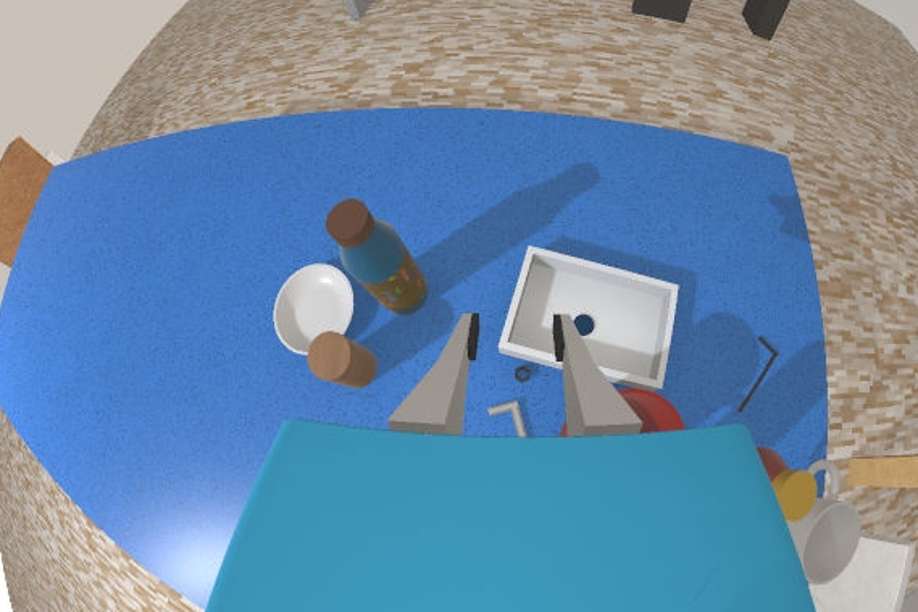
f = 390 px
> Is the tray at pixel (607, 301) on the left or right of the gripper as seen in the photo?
right
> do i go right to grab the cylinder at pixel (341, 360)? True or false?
false
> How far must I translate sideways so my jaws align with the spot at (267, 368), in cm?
25.3 cm to the left
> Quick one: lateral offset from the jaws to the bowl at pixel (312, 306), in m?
0.205 m to the left
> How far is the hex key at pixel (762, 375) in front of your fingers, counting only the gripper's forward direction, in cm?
12.9 cm
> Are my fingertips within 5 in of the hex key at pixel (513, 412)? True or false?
false
